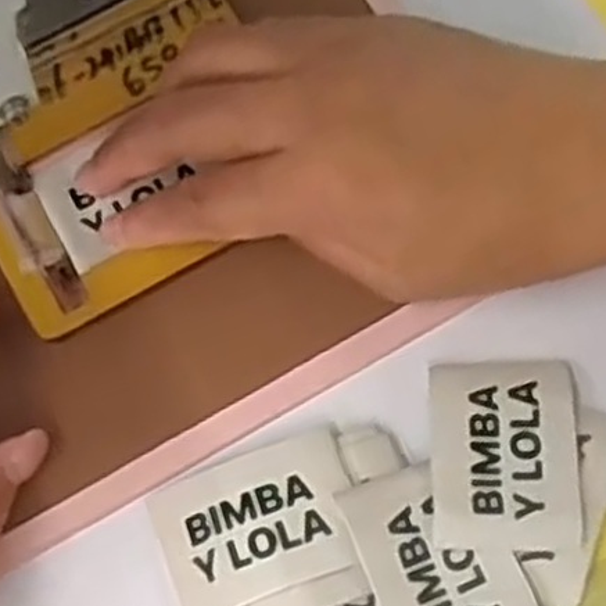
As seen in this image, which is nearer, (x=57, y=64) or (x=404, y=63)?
(x=404, y=63)

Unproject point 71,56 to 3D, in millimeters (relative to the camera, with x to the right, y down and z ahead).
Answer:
(-75, -80, 347)

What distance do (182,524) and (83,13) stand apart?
0.168 metres

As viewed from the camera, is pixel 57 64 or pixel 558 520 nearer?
pixel 558 520

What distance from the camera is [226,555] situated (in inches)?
11.44

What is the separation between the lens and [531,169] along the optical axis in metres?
0.275

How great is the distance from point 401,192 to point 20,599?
15.6 centimetres

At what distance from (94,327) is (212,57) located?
8.8 centimetres

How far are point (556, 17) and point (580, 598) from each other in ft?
0.617

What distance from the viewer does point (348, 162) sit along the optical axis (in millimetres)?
275

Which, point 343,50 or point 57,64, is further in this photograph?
point 57,64

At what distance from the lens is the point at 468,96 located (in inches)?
11.02

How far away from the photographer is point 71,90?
34.6 cm

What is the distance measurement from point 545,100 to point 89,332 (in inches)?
5.82

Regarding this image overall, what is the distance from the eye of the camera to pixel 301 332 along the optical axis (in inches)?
12.59

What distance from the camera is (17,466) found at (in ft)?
0.970

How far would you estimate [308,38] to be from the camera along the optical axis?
0.295 metres

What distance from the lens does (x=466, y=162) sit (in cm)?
27.5

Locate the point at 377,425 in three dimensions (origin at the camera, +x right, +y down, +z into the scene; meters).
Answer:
(0.022, 0.036, 0.310)

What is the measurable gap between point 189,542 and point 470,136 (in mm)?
136

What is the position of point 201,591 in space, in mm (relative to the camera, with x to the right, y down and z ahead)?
(-28, 80, 291)
